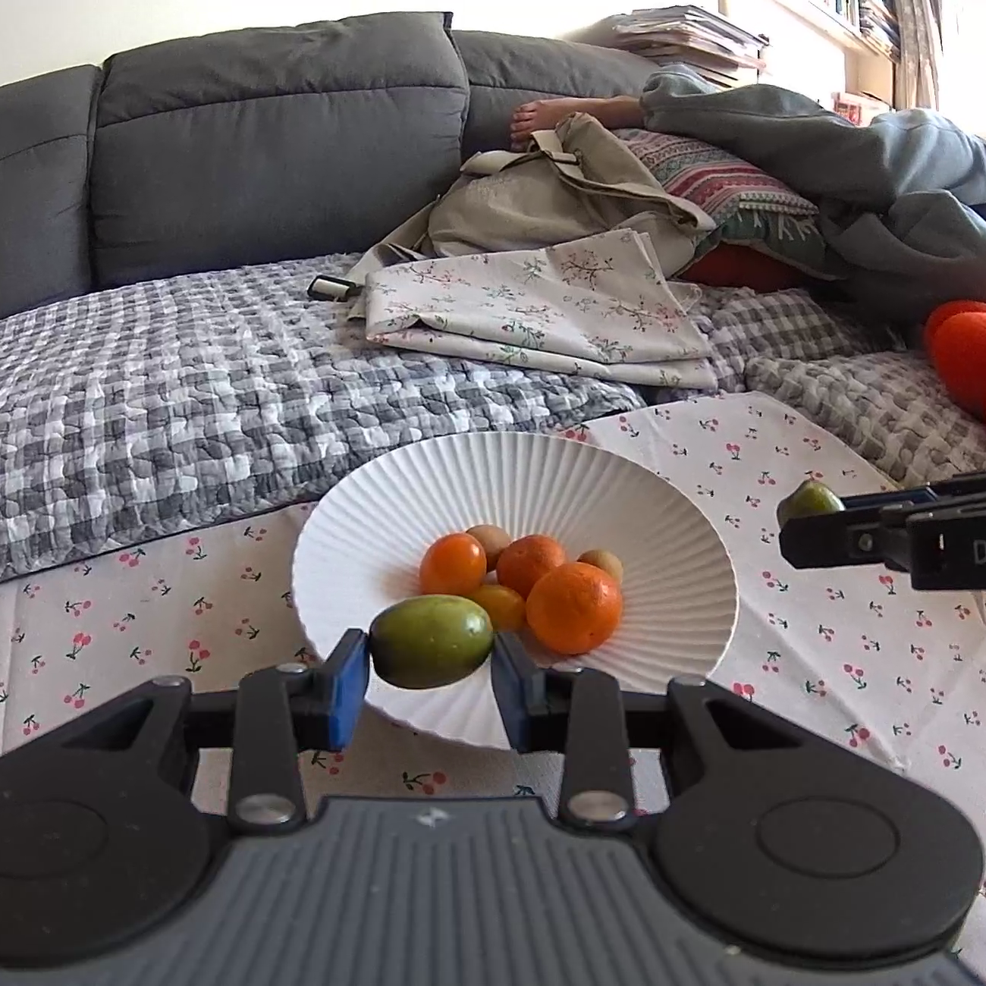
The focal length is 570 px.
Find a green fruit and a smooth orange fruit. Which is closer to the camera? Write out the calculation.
Green fruit: at (428, 642), depth ≈ 13.8 cm
Smooth orange fruit: at (575, 607), depth ≈ 23.2 cm
Comparison: 13.8 < 23.2
Answer: green fruit
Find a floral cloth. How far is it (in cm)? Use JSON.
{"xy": [883, 679], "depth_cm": 22.6}
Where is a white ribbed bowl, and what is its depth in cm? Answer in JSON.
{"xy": [360, 549], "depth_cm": 28.4}
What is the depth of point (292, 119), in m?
0.66
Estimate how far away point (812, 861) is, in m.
0.04
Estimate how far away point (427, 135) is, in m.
0.71
